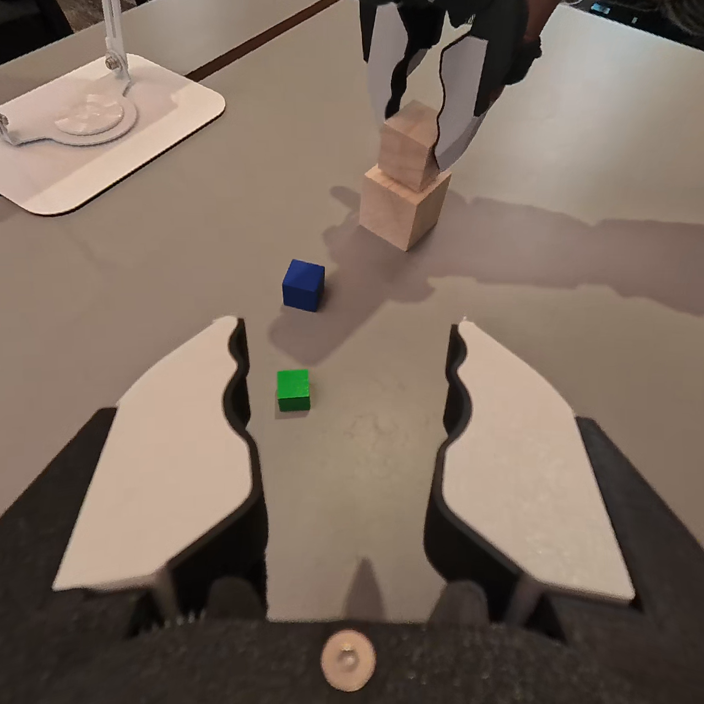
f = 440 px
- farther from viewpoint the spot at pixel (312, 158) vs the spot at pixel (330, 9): spot at pixel (330, 9)
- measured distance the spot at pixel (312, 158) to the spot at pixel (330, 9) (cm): 31.7
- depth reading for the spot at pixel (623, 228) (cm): 40.6
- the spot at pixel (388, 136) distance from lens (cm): 31.3
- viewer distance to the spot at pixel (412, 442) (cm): 28.6
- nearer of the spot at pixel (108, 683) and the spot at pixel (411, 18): spot at pixel (108, 683)
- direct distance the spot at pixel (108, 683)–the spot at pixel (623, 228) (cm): 47.6
